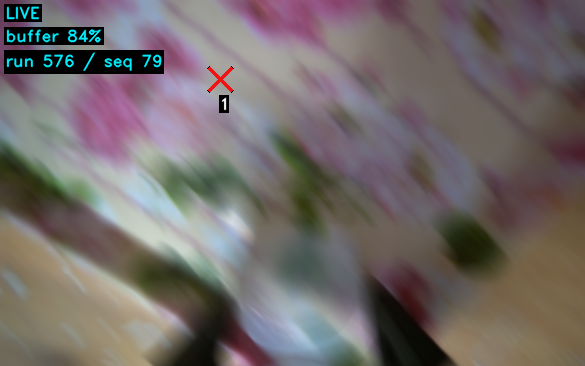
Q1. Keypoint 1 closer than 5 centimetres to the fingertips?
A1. No

